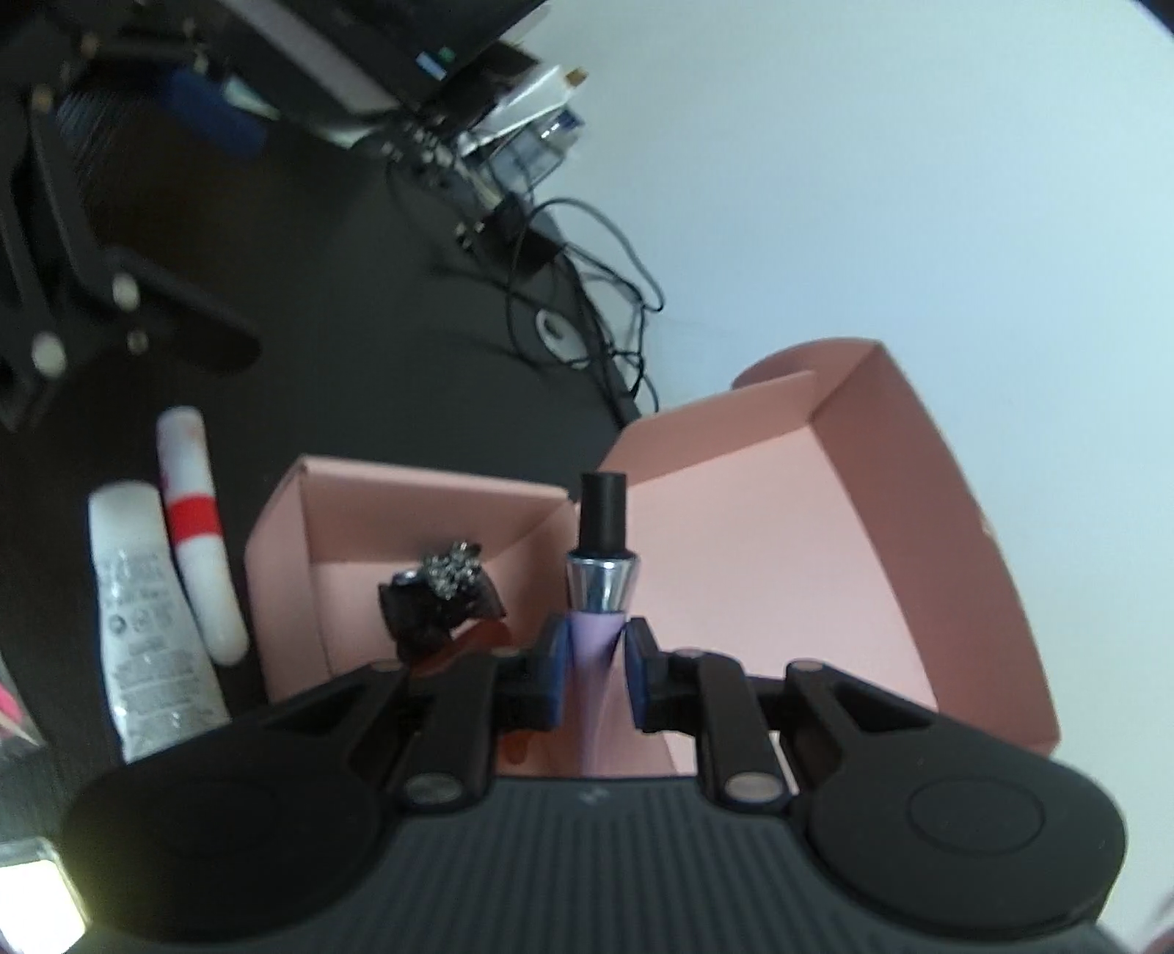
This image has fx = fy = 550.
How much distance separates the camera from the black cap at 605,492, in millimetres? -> 146 millimetres
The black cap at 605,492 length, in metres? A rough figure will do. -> 0.02 metres
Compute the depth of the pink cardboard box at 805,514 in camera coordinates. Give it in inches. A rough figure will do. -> 8 inches
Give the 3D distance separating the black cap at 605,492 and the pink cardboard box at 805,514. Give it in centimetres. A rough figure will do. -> 11 centimetres
